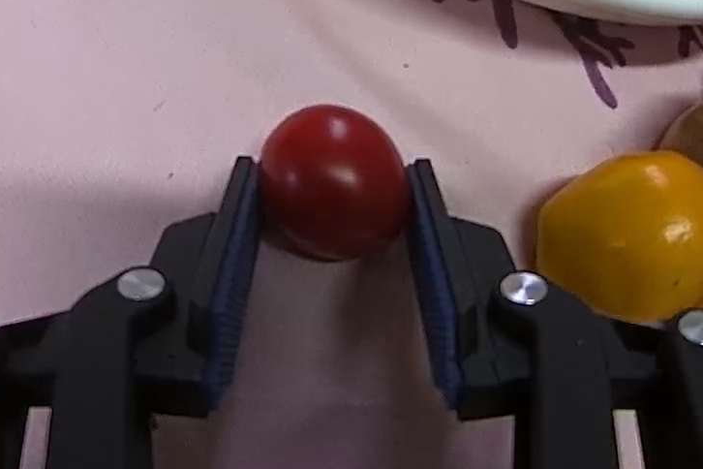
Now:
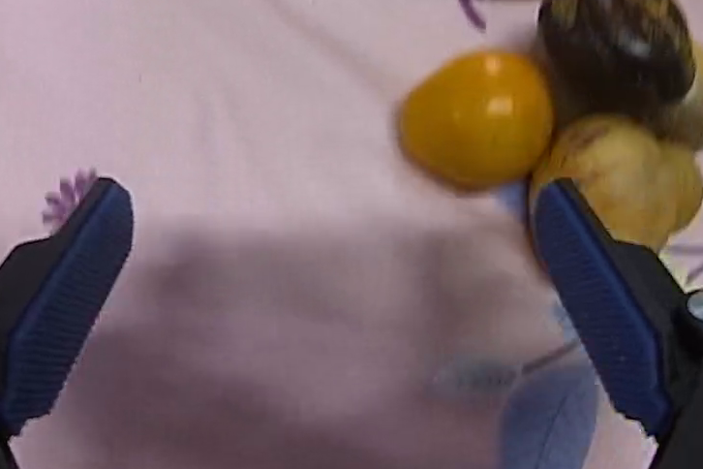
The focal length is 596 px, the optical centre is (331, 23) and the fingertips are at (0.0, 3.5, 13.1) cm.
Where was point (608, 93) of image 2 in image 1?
out of view
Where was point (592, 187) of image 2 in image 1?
out of view
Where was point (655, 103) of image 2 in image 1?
out of view
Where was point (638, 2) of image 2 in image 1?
out of view
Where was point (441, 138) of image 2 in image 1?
[595, 267]
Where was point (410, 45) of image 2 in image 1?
[535, 130]
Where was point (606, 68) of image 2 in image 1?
out of view
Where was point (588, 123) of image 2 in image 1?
out of view
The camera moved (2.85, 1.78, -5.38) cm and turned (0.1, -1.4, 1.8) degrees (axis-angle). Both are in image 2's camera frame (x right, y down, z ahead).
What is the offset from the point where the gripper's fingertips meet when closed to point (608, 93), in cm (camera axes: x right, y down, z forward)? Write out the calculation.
Same point in image 1: out of view, so can't triangulate
Estimated depth ≈ 14.4 cm
Right of the camera ≈ 7.3 cm
Down from the camera ≈ 1.9 cm
Offset = (right, down, depth) - fingertips = (7.3, 1.9, 14.4) - (0.0, 3.5, 13.1) = (7.3, -1.6, 1.3) cm
Between the fingers? no
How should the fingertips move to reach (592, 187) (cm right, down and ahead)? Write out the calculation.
Same point in image 1: out of view, so can't triangulate
Estimated depth ≈ 13.1 cm
Right of the camera ≈ 6.3 cm
Down from the camera ≈ 4.0 cm
Offset = (right, down, depth) - fingertips = (6.3, 4.0, 13.1) - (0.0, 3.5, 13.1) = (6.3, 0.5, 0.0) cm
Between the fingers? no
